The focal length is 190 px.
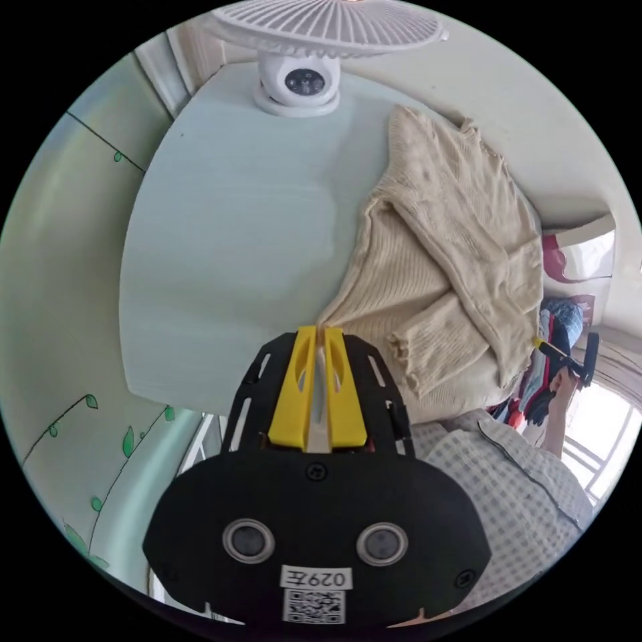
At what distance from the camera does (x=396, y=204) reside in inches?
6.12

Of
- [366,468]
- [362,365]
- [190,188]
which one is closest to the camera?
[366,468]

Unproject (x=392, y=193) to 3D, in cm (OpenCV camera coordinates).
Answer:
(6.7, -13.2, 15.0)

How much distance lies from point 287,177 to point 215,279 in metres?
0.122

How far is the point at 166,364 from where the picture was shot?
162mm

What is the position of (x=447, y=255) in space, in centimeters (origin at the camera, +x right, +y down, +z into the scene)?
(13.9, -8.2, 17.7)

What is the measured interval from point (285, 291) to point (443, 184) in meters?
0.239

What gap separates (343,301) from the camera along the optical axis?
0.174m

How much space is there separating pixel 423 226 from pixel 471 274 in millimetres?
103

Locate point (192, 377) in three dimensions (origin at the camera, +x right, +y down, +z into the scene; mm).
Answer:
(-142, 53, 170)

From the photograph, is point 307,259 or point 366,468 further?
point 307,259

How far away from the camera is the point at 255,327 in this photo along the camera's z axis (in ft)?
0.567

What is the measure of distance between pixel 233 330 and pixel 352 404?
14.1cm

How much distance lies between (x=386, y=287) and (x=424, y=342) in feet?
0.240

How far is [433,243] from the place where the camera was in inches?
6.72

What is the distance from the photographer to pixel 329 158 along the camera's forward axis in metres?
0.150

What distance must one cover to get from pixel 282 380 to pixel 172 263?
0.169 m

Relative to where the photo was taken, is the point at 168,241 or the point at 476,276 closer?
the point at 168,241

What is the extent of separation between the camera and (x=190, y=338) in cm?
16.2

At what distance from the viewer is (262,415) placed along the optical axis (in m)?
0.067

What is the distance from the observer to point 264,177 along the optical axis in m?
0.144

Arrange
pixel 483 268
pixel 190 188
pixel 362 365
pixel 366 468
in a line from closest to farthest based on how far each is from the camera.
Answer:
pixel 366 468, pixel 362 365, pixel 190 188, pixel 483 268

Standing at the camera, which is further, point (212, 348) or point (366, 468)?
point (212, 348)
